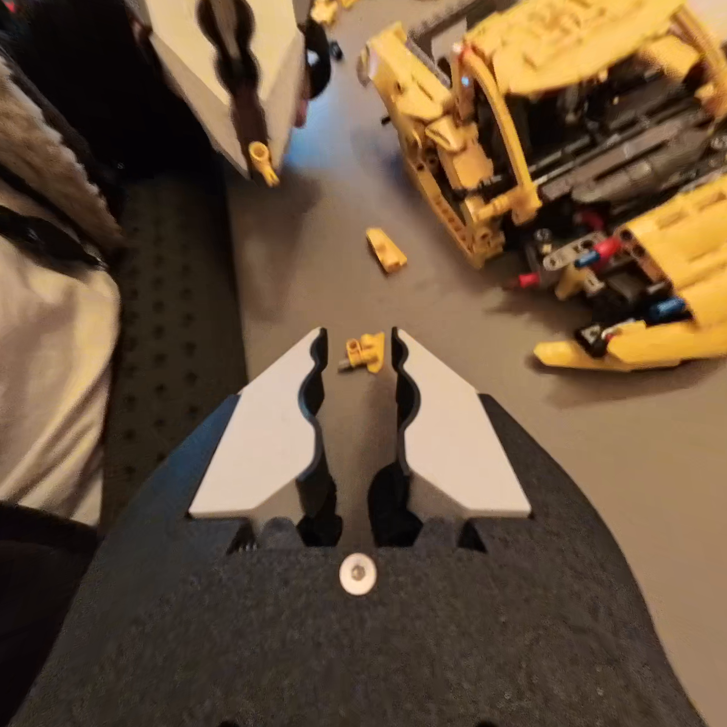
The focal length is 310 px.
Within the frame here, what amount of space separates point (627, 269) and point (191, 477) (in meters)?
0.182

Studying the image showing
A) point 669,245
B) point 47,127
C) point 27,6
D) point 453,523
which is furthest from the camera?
point 27,6

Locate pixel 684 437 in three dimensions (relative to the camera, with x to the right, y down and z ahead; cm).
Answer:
(13.3, 3.1, 12.6)

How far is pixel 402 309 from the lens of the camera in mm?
182

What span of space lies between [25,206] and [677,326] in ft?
1.101

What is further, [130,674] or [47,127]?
[47,127]

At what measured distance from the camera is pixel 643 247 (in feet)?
0.380

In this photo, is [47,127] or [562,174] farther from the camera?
[47,127]

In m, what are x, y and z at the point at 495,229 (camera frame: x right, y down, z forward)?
(0.067, -0.068, 0.156)

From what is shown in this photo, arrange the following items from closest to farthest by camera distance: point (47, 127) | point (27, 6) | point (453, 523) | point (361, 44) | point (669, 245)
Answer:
point (453, 523) → point (669, 245) → point (47, 127) → point (27, 6) → point (361, 44)

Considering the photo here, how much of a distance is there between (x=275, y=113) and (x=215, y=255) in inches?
4.72

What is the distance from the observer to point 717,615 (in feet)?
0.356

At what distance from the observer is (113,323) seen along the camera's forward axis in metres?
0.202

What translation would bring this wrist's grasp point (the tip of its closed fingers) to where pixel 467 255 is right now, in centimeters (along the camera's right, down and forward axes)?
(6.0, -4.7, 2.3)

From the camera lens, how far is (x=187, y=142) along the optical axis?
275 mm

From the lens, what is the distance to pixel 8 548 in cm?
13.2

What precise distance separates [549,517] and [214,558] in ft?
0.212

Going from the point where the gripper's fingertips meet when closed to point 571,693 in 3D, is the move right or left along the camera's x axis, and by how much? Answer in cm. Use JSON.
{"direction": "right", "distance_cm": 2.7}

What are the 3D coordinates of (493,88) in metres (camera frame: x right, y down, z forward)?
(0.054, -0.115, 0.128)

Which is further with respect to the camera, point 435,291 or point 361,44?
point 361,44

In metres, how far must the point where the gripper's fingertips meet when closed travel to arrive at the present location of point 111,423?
0.172

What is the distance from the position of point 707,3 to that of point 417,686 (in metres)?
0.309

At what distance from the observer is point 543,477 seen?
6.9cm

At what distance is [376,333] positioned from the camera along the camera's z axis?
18.2 centimetres

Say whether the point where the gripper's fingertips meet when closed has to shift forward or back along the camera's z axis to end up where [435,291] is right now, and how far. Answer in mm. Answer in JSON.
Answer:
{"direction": "forward", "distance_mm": 27}

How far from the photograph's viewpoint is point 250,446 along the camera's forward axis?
0.077 metres

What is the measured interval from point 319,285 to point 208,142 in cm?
20.0
